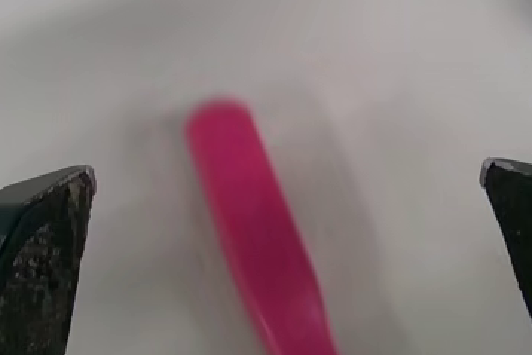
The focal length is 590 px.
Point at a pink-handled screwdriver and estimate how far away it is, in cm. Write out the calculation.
Location: (272, 302)
Edges: (245, 306), (316, 279)
Size in the image = sqrt((316 - 245)^2 + (306 - 279)^2) = 76 px
True size ≈ 1.9 cm
Depth = focal length * true size / size in the image = 590 * 1.9 / 76 = 14.8 cm
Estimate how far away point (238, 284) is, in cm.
14.9
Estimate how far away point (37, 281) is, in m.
0.075
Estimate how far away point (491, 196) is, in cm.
10.1
